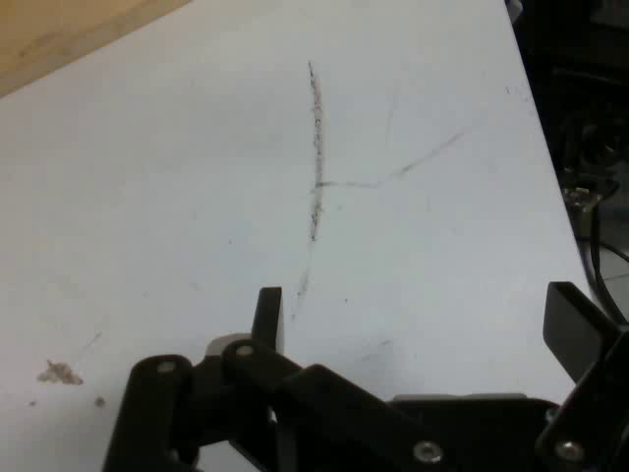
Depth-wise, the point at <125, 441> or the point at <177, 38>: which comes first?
point at <125, 441>
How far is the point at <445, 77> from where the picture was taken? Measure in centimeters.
33.5
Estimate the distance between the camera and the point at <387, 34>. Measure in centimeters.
33.8
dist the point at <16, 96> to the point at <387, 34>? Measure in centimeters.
20.3
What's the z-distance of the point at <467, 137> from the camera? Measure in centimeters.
32.8
